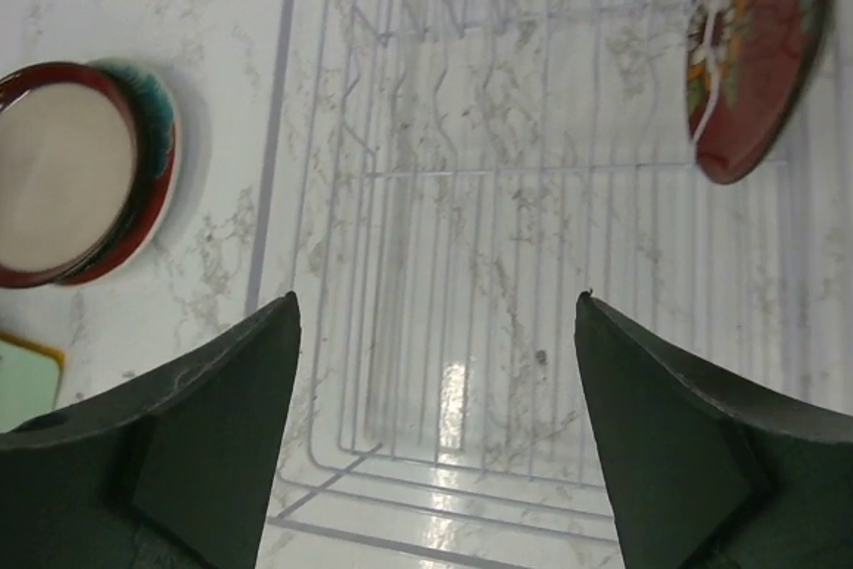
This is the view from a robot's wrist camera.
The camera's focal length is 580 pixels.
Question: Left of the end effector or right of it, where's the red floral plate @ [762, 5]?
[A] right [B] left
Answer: A

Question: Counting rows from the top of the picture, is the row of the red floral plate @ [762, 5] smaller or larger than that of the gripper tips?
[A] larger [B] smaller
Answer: B

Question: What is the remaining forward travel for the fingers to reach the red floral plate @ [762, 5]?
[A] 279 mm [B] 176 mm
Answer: B

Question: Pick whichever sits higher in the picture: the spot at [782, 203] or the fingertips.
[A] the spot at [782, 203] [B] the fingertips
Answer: A

